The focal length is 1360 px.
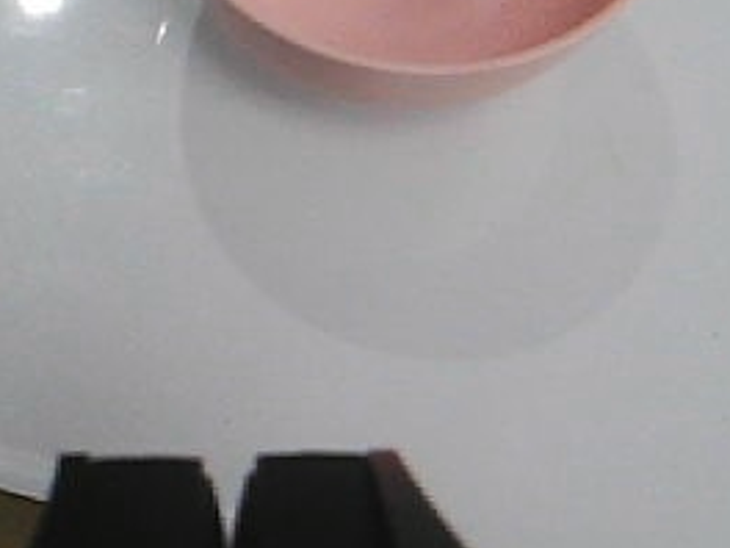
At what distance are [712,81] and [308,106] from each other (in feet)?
0.38

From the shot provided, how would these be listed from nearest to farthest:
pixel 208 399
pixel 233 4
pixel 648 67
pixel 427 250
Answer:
pixel 233 4 < pixel 208 399 < pixel 427 250 < pixel 648 67

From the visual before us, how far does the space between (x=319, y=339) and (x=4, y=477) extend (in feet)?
0.28

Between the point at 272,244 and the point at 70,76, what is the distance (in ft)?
0.25

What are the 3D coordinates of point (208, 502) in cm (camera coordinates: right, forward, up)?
(-1.2, 10.4, -1.7)

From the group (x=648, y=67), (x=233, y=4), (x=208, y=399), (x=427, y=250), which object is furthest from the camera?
(x=648, y=67)

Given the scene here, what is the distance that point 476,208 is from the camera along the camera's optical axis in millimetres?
372

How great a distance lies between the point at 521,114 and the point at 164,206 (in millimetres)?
103

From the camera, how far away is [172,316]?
13.76 inches

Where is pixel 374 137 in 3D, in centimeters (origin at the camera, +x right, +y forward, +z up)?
(0.3, 37.7, 3.8)

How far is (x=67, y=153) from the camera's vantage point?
364 mm

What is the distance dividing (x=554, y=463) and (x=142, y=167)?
131 mm

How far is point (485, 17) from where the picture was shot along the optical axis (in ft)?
1.24

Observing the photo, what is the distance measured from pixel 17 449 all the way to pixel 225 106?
0.363 ft

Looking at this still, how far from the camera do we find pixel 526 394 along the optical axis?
0.35 meters

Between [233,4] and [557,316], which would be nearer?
[233,4]

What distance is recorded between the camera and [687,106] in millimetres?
393

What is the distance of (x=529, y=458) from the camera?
348 mm

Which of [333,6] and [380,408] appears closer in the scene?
[380,408]

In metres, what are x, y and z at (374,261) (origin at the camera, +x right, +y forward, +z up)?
(0.002, 0.363, 0.003)

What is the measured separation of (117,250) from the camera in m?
0.35

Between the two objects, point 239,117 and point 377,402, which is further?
point 239,117

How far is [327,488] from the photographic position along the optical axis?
10.6 centimetres
